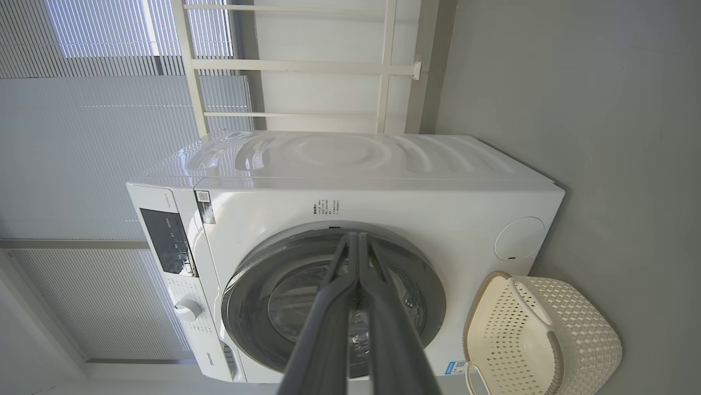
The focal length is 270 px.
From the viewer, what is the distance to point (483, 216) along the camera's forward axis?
487mm

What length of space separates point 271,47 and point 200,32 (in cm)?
25.7

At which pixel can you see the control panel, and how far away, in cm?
(167, 242), 47.7 cm

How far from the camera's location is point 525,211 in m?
0.487

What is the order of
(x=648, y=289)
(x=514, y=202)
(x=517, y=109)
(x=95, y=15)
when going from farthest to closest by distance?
(x=95, y=15) → (x=517, y=109) → (x=514, y=202) → (x=648, y=289)

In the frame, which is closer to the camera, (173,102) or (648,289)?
(648,289)

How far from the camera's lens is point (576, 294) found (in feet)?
1.373

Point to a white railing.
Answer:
(306,66)

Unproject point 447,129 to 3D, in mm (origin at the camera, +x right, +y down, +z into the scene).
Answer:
(383, -265, 1050)

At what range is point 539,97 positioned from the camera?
57.1 cm

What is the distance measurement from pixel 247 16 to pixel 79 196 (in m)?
1.134

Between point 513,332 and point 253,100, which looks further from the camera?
point 253,100

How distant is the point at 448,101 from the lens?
103.1cm

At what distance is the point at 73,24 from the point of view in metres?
0.934

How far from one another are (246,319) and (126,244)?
48.76 inches

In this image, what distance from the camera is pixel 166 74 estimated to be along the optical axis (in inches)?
40.72

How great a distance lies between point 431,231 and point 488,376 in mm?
345

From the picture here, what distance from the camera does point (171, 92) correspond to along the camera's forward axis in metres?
1.062

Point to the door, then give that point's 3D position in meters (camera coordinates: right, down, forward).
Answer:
(257,280), at (-0.166, 0.151, 0.485)

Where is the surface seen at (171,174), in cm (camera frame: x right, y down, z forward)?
(-31.7, -4.0, 47.1)
